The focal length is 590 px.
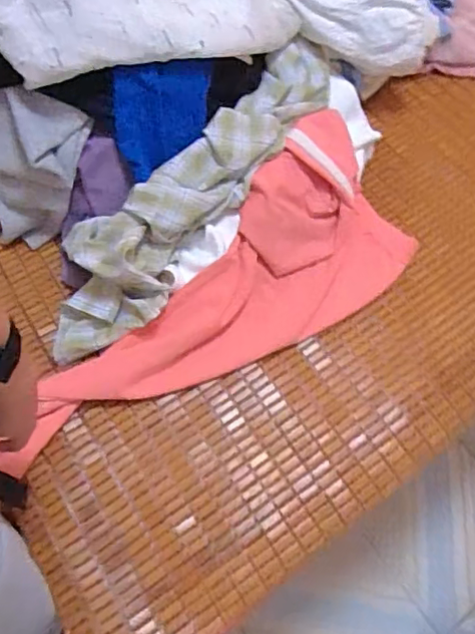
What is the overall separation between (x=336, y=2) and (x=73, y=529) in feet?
2.989

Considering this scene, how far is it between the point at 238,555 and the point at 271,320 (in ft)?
1.045

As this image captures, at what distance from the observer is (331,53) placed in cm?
102.7

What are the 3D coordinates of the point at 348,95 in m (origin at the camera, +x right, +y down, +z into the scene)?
(0.204, -0.408, 1.050)

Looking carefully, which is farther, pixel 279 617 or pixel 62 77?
pixel 279 617

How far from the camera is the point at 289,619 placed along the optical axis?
125.0cm

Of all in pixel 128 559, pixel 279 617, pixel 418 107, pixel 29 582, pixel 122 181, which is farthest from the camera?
pixel 279 617

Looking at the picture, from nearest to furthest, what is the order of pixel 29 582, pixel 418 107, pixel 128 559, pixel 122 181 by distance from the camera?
1. pixel 29 582
2. pixel 128 559
3. pixel 122 181
4. pixel 418 107

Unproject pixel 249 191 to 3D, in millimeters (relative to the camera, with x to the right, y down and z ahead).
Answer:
(18, -201, 914)

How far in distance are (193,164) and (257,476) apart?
0.461 m

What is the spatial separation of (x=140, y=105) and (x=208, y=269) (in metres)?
0.270

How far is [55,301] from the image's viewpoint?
0.935 m

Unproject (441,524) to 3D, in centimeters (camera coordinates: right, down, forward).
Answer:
(41.3, 41.2, 134.8)

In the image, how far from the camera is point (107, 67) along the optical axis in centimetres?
78.2

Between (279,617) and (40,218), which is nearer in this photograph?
(40,218)

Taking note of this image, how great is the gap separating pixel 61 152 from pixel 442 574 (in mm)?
1104

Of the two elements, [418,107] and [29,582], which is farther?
[418,107]

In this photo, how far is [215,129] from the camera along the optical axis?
0.893 metres

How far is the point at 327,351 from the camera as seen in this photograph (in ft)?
3.047

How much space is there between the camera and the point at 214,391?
0.894 m

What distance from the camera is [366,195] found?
1031 millimetres

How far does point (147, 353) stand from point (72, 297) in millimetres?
149

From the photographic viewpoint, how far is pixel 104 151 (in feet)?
2.856
